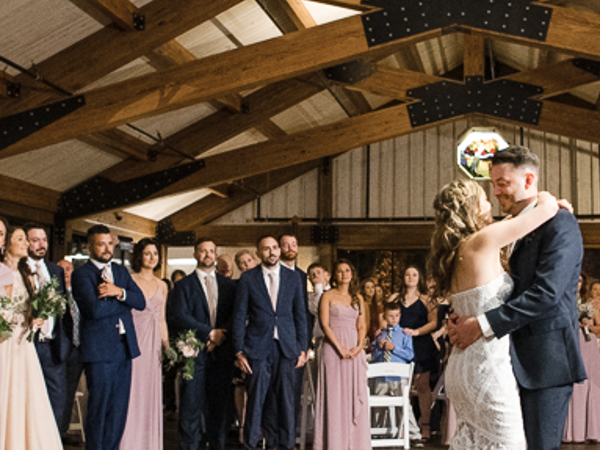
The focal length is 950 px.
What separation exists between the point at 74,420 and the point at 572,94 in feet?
37.0

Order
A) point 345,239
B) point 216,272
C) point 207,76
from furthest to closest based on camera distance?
point 345,239 → point 207,76 → point 216,272

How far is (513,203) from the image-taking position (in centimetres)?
328

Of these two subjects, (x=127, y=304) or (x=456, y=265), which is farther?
(x=127, y=304)

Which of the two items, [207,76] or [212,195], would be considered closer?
[207,76]

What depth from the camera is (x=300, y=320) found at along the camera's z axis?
6.98m

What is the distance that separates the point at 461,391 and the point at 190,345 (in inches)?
160

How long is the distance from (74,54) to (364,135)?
516cm

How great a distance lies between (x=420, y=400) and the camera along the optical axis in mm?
9194

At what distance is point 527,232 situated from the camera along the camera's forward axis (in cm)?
306

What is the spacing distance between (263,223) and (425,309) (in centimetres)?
1030

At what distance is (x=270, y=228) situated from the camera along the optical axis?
1865 centimetres

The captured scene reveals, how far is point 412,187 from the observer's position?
714 inches

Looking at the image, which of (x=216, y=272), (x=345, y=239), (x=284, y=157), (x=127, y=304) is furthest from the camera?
(x=345, y=239)

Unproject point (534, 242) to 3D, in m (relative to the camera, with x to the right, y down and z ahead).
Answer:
(0.80, 0.06, 3.17)

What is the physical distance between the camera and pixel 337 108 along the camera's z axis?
58.4 feet

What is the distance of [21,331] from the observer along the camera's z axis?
5.66 metres

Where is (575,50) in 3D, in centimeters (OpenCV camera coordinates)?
(279, -176, 948)

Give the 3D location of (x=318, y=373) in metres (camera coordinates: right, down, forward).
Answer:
(0.16, 1.19, 7.60)

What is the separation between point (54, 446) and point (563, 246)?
383cm

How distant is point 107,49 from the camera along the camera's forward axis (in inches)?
426

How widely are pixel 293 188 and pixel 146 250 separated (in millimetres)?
12085

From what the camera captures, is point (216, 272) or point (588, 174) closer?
point (216, 272)
